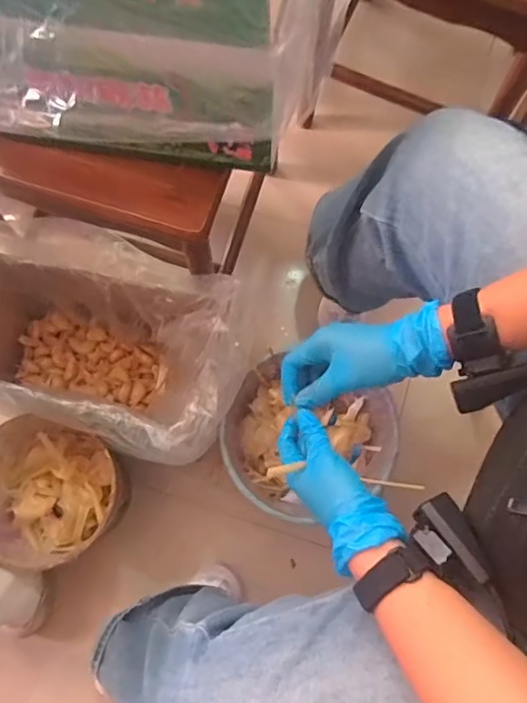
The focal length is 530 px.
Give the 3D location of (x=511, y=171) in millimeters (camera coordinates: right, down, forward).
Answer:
(221, -160, 494)

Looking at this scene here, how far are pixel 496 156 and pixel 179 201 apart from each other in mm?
335

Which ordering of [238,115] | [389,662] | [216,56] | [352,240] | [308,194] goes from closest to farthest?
[389,662] < [216,56] < [238,115] < [352,240] < [308,194]

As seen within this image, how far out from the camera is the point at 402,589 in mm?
388

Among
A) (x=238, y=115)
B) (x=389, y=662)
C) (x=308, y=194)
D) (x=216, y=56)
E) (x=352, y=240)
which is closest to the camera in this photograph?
(x=389, y=662)

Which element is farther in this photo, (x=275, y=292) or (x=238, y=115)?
(x=275, y=292)

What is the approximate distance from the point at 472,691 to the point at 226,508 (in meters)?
0.589

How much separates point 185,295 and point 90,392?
0.272m

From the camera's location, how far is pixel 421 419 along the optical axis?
90.2 cm

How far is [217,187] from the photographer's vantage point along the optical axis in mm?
626

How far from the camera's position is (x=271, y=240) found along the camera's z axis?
1.025 metres

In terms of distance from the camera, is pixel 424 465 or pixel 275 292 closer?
pixel 424 465

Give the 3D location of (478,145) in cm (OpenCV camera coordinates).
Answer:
(19.7, -19.0, 50.9)

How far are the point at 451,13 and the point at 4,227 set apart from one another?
686 mm

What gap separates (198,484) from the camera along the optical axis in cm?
89.0

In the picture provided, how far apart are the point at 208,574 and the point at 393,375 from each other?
53.2 cm

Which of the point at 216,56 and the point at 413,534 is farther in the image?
the point at 216,56

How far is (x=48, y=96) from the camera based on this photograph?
1.726ft

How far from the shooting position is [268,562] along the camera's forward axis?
33.89 inches

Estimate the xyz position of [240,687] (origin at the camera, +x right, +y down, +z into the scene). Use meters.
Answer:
(-0.020, 0.261, 0.400)

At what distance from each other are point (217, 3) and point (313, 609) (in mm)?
498

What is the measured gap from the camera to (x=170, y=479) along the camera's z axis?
888 mm

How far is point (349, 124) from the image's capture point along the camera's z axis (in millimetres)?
1054
